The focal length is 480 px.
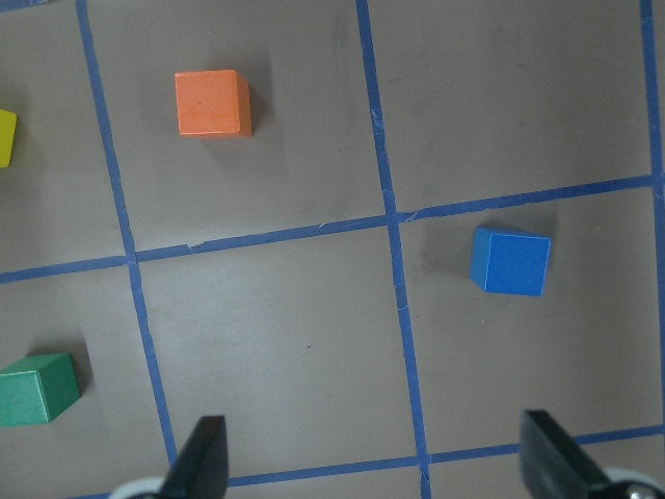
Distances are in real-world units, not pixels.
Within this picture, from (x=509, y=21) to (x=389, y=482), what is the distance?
17.53 inches

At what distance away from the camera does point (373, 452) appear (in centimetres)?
47.4

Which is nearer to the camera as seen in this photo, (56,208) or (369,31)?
(369,31)

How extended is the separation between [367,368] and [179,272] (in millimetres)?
200

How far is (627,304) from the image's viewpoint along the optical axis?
17.55 inches

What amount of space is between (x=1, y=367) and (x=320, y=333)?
318 millimetres

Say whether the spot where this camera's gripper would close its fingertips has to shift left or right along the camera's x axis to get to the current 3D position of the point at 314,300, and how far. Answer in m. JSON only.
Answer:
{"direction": "left", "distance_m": 0.034}

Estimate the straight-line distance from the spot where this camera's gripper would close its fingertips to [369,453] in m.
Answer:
0.347

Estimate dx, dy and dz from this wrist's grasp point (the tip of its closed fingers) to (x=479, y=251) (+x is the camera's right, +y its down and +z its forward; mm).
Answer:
(113, -56, 262)

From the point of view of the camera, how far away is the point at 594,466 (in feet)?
0.368

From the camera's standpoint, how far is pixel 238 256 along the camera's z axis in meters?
0.449

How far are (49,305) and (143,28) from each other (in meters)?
0.273

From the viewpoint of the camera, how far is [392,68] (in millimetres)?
420

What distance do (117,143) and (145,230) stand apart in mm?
82

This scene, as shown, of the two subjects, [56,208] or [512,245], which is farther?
[56,208]

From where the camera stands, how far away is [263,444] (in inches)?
18.75

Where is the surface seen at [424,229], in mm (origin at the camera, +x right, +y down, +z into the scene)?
(79, -16, 440)

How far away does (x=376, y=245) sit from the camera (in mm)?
444

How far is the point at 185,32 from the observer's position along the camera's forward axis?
420mm

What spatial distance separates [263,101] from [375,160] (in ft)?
0.370

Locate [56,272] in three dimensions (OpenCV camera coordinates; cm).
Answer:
(-26.8, 2.5, 45.6)

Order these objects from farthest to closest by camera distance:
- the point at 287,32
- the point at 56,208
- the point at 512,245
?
1. the point at 56,208
2. the point at 287,32
3. the point at 512,245

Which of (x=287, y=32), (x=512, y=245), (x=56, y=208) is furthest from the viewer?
(x=56, y=208)

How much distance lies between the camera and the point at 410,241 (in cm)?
44.2

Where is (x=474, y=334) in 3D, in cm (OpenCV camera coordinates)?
(12.8, 8.3, 45.4)

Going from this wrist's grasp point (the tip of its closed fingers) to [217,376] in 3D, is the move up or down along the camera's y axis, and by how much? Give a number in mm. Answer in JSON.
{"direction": "down", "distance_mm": 67}
